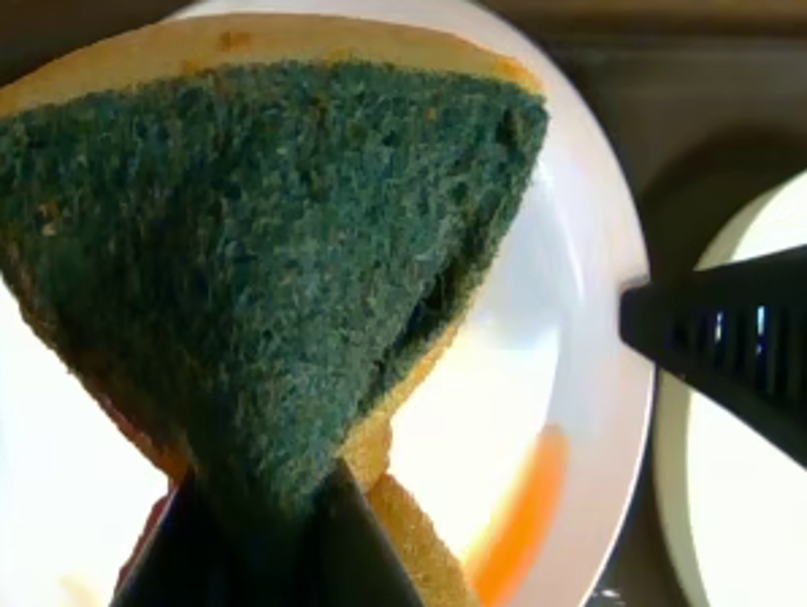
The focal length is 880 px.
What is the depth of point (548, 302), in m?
0.241
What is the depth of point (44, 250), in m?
0.082
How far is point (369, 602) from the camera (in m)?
0.065
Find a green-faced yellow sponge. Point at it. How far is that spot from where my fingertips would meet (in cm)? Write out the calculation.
Where the fingertips would meet: at (266, 500), depth ~ 9.5 cm
Green-faced yellow sponge: at (247, 174), depth ~ 7.8 cm
Ahead = object depth - fingertip depth = 7.8 - 9.5 = -1.7 cm
Right of the fingertips ~ -0.2 cm
Down from the fingertips ~ -3.5 cm
Total distance = sqrt(ahead**2 + right**2 + down**2) = sqrt((-1.7)**2 + (-0.2)**2 + (-3.5)**2) = 3.9 cm
